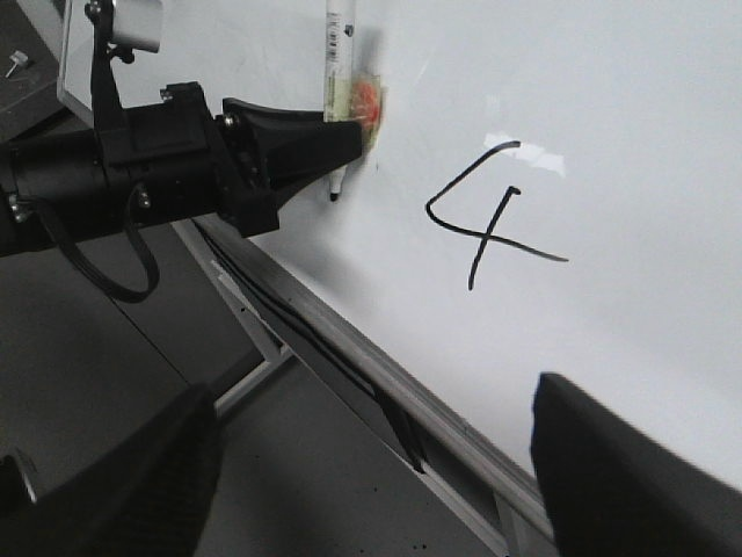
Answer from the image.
Do you know how far the fingertips are from the marker at 339,87?
25.1 cm

